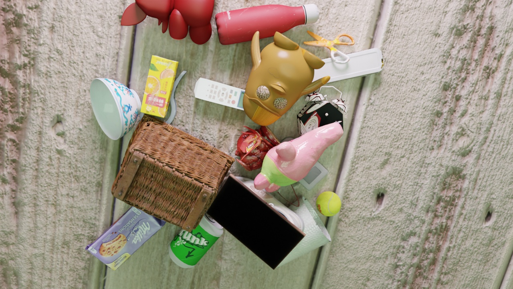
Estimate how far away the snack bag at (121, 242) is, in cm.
95.1
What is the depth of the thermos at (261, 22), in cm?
85.4
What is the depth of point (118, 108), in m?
0.822
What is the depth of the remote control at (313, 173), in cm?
96.4
